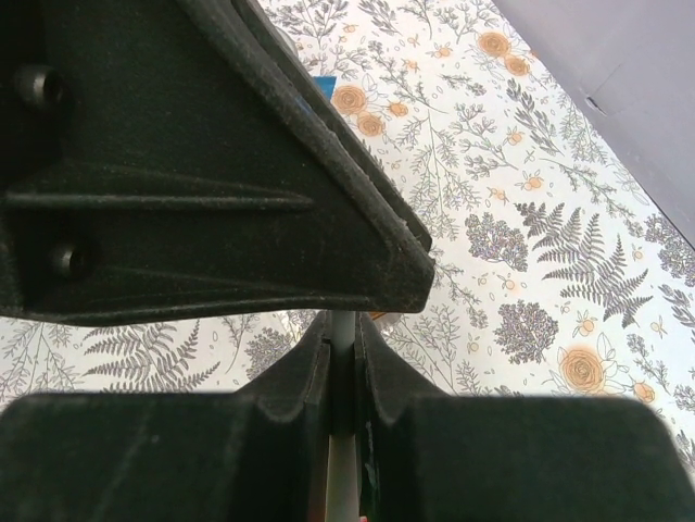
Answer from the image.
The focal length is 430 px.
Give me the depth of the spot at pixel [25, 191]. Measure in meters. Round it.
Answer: It's 0.06 meters away.
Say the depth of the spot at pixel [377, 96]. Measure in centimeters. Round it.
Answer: Close to 48 centimeters.
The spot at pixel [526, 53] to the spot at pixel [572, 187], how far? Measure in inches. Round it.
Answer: About 7 inches.
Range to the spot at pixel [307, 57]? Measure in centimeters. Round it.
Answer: The spot at pixel [307, 57] sits about 49 centimeters away.
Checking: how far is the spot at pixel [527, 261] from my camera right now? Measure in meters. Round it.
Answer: 0.42 meters, roughly.
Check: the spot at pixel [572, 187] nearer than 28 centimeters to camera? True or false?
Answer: false
